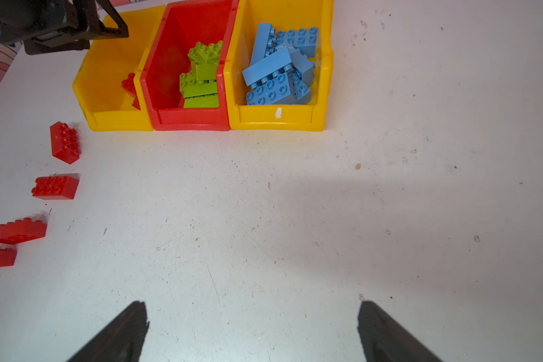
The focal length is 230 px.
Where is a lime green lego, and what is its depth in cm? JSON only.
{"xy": [207, 101], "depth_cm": 32.2}
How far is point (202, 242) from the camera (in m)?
0.290
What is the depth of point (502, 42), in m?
0.285
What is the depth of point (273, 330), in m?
0.238
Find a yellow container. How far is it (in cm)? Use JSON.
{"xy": [294, 5], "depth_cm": 31.5}
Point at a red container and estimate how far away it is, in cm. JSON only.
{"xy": [200, 20], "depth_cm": 35.7}
